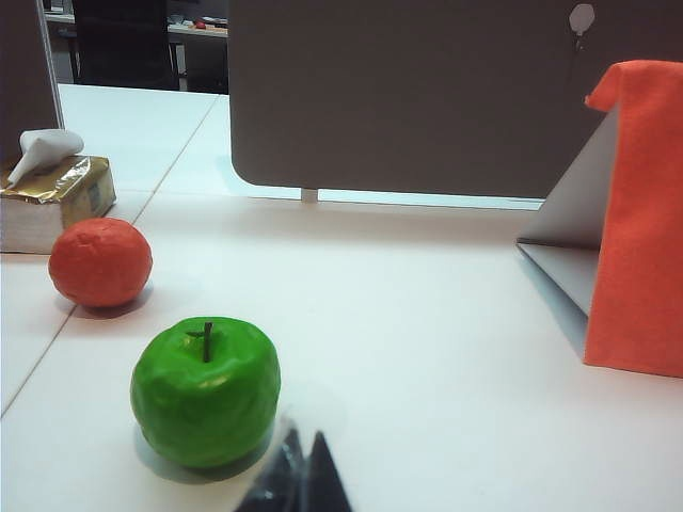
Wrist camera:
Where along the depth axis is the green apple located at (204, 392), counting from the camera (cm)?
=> 24.0 centimetres
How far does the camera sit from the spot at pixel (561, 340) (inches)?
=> 16.5 inches
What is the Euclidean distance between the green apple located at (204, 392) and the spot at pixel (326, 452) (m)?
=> 0.091 metres
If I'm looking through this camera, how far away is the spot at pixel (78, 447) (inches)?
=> 10.9 inches
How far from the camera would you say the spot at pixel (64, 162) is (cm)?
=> 52.4 centimetres
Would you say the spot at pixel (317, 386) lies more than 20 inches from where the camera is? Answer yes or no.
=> no
